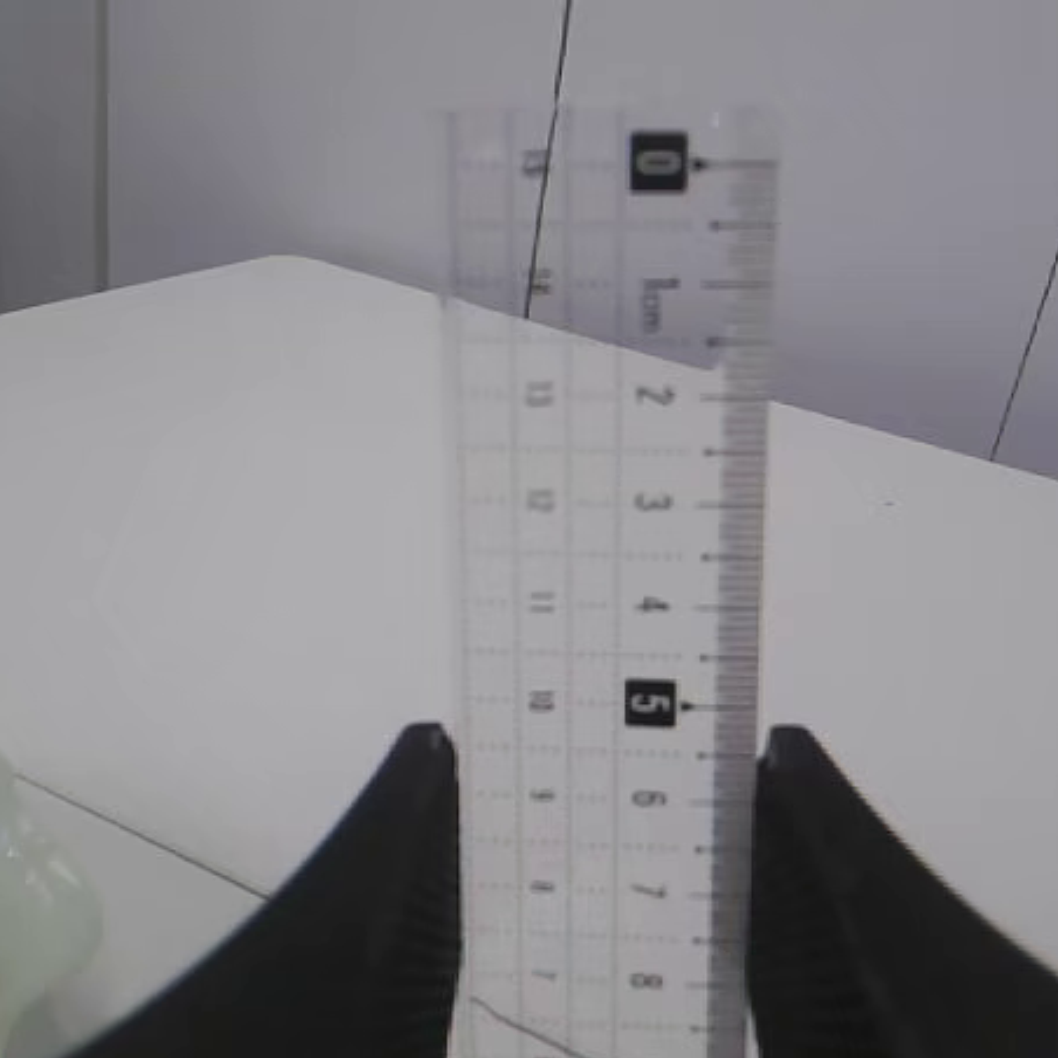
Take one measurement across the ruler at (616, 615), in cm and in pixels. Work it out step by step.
Real span ~ 2.7 cm
Edge pixels: (460, 614), (758, 617)
Span in the image = sqrt((758 - 460)**2 + (617 - 614)**2) = 298 px
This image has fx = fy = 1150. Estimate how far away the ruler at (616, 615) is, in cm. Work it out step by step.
Depth = focal length * real span / span in the image = 1150 * 2.7 / 298 = 10.4 cm
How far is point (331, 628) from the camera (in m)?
0.49
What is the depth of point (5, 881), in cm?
28.4
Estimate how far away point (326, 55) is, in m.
0.95
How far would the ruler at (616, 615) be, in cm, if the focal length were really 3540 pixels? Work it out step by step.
Depth = focal length * real span / span in the image = 3540 * 2.7 / 298 = 32.1 cm
